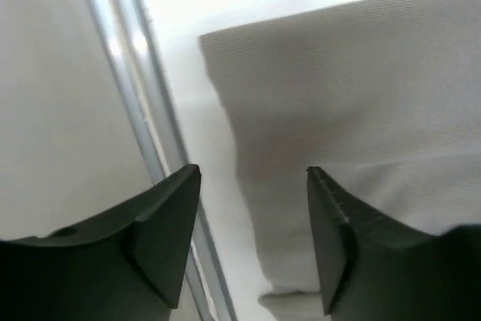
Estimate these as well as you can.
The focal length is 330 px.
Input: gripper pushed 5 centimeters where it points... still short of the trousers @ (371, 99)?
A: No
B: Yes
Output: A
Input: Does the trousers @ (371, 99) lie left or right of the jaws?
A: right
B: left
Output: A
